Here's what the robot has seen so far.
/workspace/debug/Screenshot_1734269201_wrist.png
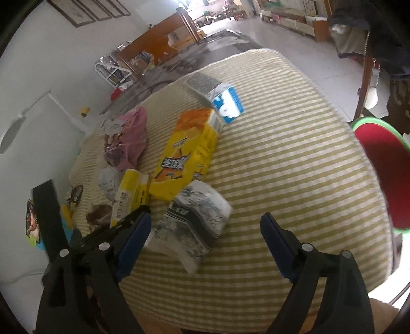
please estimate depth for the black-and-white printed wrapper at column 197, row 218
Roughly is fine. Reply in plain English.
Around 14 cm.
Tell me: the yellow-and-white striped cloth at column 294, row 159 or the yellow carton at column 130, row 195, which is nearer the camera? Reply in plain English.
The yellow-and-white striped cloth is nearer the lens.
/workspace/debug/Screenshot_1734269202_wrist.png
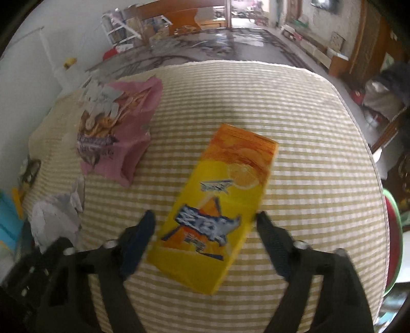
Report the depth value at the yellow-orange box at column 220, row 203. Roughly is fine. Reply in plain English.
I'd estimate 11 cm.
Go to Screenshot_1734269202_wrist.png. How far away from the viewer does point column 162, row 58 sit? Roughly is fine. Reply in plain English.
I'd say 32 cm.
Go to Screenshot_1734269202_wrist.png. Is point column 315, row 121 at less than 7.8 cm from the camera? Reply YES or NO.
NO.
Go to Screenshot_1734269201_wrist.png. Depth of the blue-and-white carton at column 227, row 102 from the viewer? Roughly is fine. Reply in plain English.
20 cm, roughly.
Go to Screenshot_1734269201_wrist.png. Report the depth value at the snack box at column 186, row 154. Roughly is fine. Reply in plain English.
It's roughly 19 cm from the lens.
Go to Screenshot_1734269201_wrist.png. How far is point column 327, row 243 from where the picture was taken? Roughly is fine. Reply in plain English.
Roughly 10 cm from the viewpoint.
